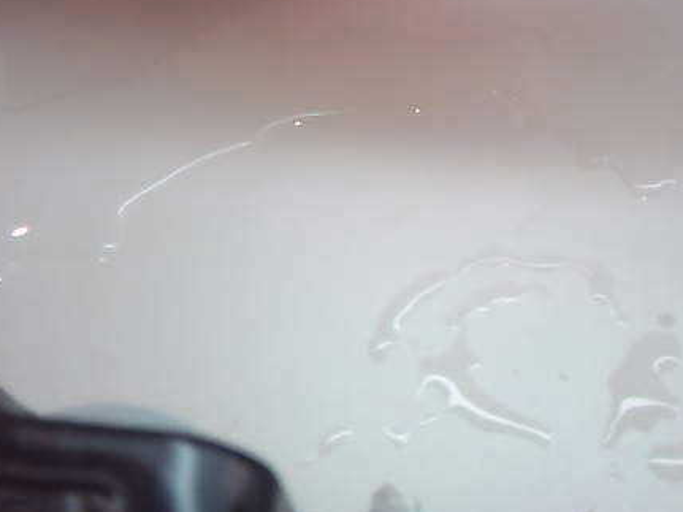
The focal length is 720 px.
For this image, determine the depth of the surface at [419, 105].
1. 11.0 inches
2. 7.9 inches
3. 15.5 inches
2

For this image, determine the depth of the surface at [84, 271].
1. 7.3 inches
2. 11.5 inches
1

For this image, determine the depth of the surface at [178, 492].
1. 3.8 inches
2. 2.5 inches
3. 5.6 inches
3

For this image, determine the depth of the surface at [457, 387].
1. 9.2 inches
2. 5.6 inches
2

